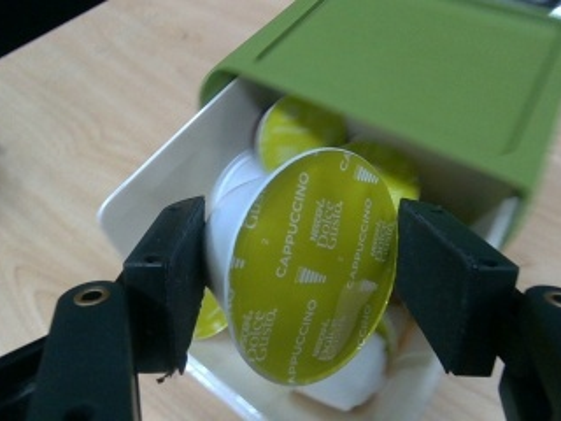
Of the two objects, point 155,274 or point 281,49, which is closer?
point 155,274

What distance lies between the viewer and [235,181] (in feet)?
0.710

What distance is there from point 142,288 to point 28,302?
237mm

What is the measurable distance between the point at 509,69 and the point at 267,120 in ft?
0.376

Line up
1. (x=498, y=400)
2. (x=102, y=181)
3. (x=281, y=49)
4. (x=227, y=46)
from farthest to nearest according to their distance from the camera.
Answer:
1. (x=227, y=46)
2. (x=102, y=181)
3. (x=498, y=400)
4. (x=281, y=49)

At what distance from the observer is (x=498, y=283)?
0.067 meters

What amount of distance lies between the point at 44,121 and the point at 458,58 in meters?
0.346

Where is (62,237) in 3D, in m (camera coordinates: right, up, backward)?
(-0.162, -0.020, -0.274)

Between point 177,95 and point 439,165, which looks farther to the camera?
point 177,95

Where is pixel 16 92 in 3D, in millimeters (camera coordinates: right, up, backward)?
(-268, 121, -372)

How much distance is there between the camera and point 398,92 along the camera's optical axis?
17.2 centimetres

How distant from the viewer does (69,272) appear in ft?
0.846

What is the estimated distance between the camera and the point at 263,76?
0.175 meters

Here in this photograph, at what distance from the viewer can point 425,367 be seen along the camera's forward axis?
122 millimetres

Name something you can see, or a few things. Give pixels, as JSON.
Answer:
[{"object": "cappuccino capsule", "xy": [312, 267]}]

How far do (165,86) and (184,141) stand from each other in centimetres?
22.3

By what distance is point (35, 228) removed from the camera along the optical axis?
0.914 ft

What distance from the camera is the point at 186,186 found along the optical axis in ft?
0.638
